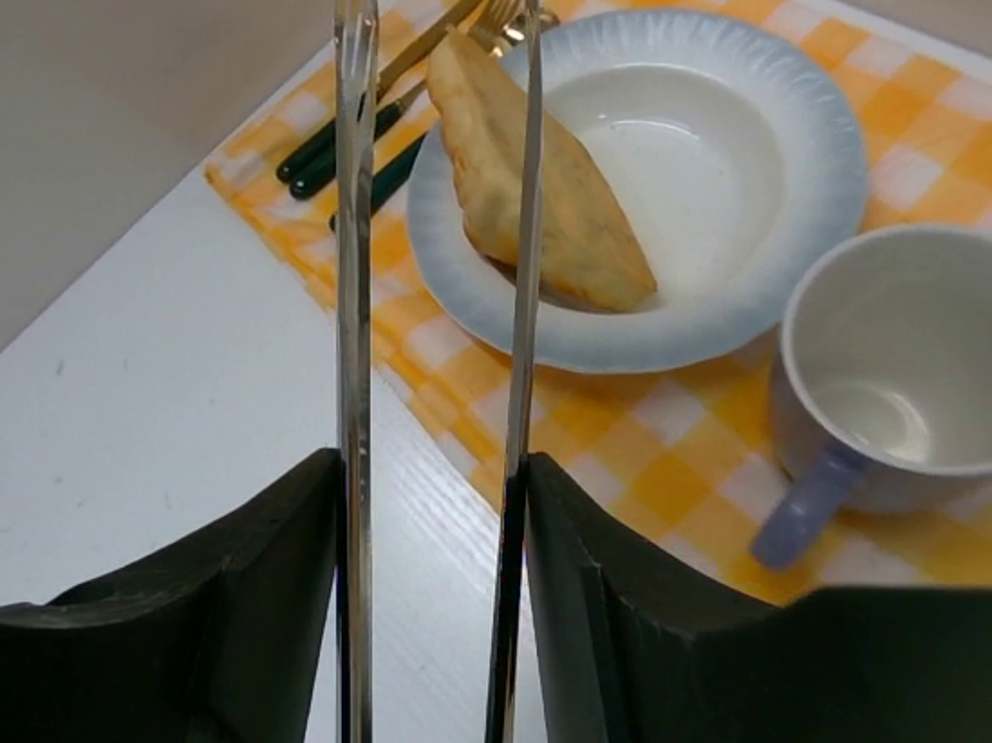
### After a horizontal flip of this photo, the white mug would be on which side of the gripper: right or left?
left

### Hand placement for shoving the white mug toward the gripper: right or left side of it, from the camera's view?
right

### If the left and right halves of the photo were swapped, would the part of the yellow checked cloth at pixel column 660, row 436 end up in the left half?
yes

